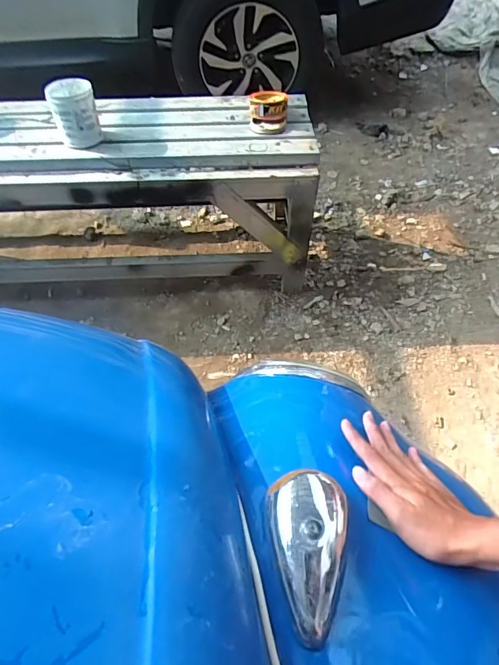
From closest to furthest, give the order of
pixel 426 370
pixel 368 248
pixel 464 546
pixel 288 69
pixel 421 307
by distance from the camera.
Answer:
pixel 464 546 < pixel 426 370 < pixel 421 307 < pixel 368 248 < pixel 288 69

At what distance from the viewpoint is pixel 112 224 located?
5.666 ft

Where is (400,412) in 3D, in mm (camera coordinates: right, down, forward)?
(435, 232, 1269)

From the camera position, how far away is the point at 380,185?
1.913 meters

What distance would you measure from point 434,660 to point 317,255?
4.726 feet

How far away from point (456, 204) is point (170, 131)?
1241 mm

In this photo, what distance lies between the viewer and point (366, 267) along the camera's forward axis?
5.340 ft

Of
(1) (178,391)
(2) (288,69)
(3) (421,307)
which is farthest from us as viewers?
(2) (288,69)

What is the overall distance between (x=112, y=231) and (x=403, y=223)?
45.47 inches

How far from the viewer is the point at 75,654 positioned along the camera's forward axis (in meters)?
0.250

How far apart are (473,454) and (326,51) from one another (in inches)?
86.31

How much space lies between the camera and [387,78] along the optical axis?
7.847 ft

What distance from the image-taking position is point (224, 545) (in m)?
0.344

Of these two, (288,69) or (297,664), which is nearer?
(297,664)

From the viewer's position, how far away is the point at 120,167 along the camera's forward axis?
45.15 inches

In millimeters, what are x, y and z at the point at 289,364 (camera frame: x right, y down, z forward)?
(60, 47, 650)

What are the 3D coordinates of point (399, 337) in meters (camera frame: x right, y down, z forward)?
(0.489, 0.018, 1.439)

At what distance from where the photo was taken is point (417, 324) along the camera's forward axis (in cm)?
146.2

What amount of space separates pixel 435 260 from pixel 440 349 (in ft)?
1.306

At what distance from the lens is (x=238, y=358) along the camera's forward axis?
138.7 centimetres

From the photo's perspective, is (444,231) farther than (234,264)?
Yes

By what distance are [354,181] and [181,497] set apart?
1830 mm
